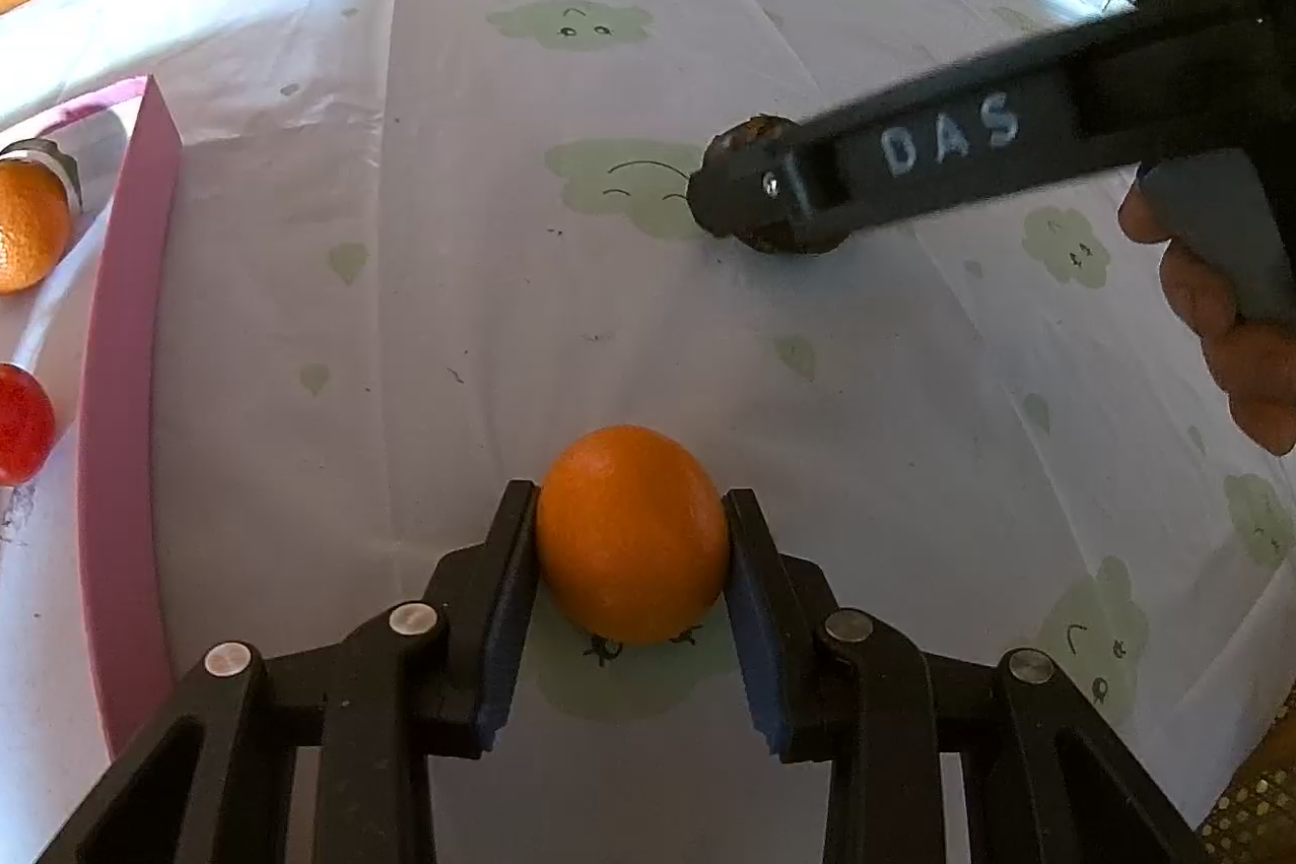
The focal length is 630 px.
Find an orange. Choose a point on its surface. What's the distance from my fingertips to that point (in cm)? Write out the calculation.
Where the fingertips would meet: at (626, 502), depth ≈ 13.1 cm
Orange: at (628, 518), depth ≈ 9.8 cm
Ahead = object depth - fingertip depth = 9.8 - 13.1 = -3.3 cm
Right of the fingertips ≈ 0.0 cm
Down from the fingertips ≈ -0.6 cm
Total distance = √(ahead² + right² + down²) = √((-3.3)² + 0.0² + (-0.6)²) = 3.4 cm
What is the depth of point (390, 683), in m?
0.061
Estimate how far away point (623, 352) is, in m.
0.150
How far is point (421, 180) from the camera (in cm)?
17.0
